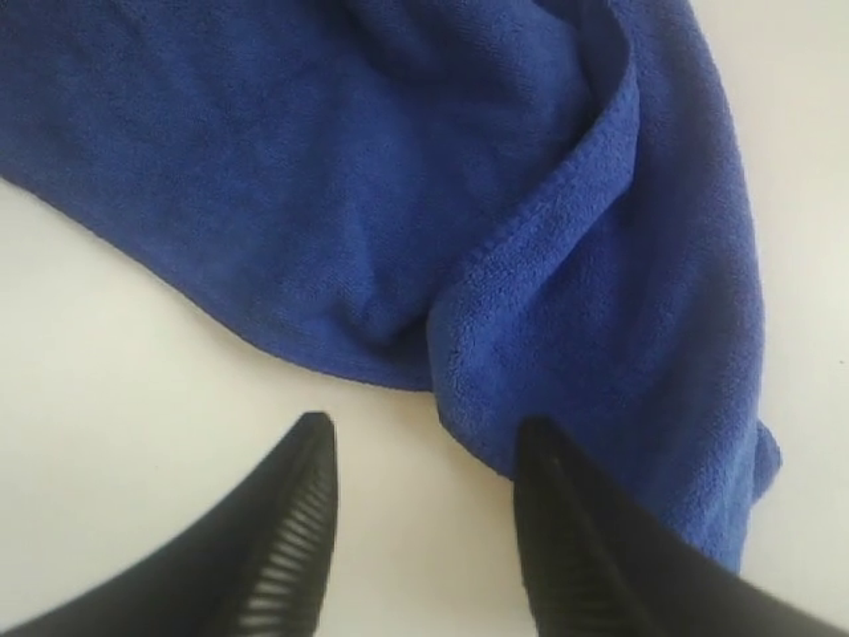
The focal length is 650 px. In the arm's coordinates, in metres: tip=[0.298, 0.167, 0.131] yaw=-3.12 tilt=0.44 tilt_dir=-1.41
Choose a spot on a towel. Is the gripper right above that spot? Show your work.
Towel: pixel (479, 202)
Spot straight below the gripper: (433, 413)
Gap right in the image ≈ 0.015 m
Gap up in the image ≈ 0.075 m
Image right, in the arm's axes = (cos(yaw), sin(yaw)) = (cos(-3.12), sin(-3.12)) = (-1.000, -0.022)
Image up, in the arm's axes = (-sin(yaw), cos(yaw)) = (0.022, -1.000)
Move = gap right × image right + gap up × image up = 0.015 × (-1.000, -0.022) + 0.075 × (0.022, -1.000) = (-0.013, -0.075) m
Target = tip + move = (0.298, 0.167) + (-0.013, -0.075) = (0.285, 0.092) m
Length of the move = √((-0.013)² + (-0.075)²) = 0.076 m
Lined up (within 0.02 m)? 0.076 ≥ 0.02, so no
